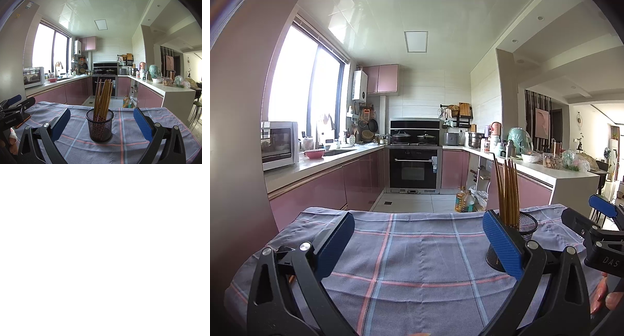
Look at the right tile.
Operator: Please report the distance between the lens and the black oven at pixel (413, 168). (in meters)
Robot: Approximately 2.477 m.
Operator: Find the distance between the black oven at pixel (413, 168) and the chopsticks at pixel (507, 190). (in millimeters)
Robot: Somewhere around 2208 mm.
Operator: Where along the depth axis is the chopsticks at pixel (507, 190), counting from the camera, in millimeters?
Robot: About 286 mm from the camera.
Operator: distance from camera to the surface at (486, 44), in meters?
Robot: 1.505 m.
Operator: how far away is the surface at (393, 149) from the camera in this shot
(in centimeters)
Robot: About 242.0 cm from the camera.
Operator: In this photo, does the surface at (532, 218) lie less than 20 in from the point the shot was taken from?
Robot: Yes.
